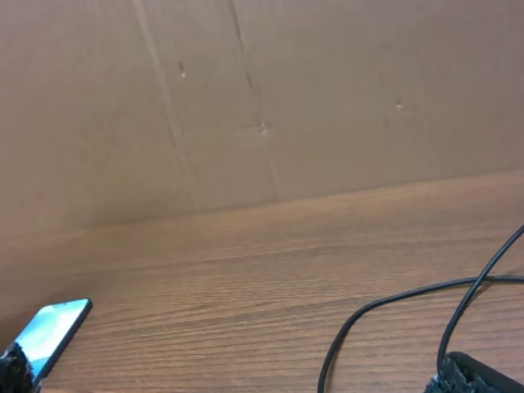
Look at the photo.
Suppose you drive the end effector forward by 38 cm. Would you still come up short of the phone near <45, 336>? no
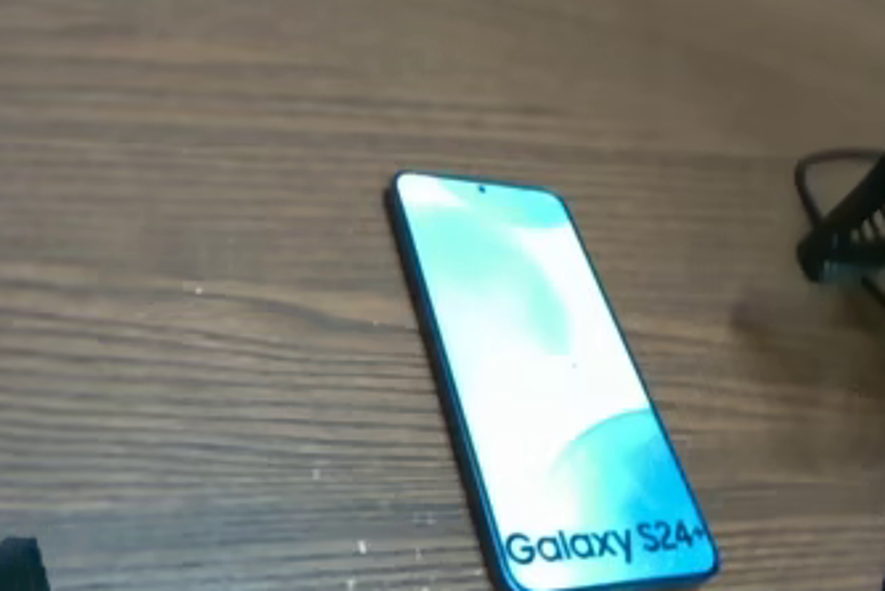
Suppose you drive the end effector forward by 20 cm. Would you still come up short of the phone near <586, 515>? no
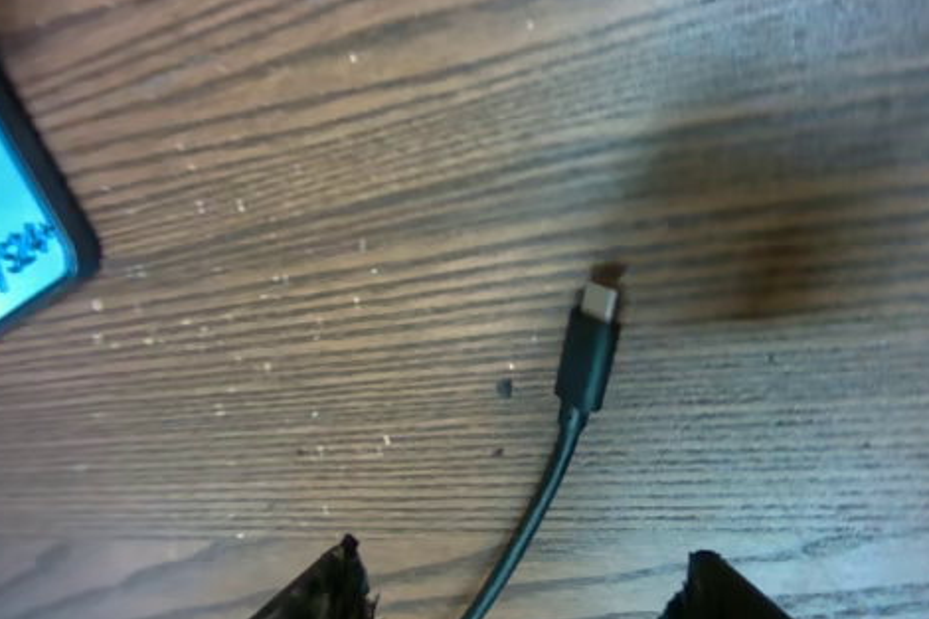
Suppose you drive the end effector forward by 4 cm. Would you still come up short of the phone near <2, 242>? yes
